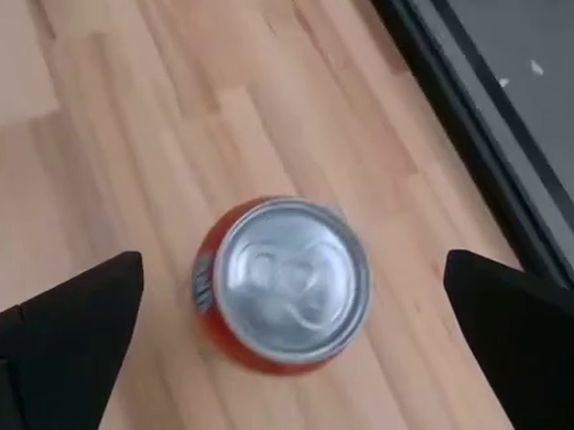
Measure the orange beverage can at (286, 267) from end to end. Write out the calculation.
True size ≈ 5.9 cm
Endpoints: (253, 369), (309, 201)
Size in the image = √((309 - 253)² + (369 - 201)²) = 177 px
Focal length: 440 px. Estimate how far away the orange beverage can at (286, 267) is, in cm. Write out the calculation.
Distance from the camera = focal length × true size / size in the image = 440 × 5.9 / 177 = 14.7 cm
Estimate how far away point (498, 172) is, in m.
0.31
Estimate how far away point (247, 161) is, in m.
0.29
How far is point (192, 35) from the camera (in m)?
0.31
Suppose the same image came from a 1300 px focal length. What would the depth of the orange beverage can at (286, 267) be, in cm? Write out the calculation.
Distance from the camera = focal length × true size / size in the image = 1300 × 5.9 / 177 = 43.3 cm
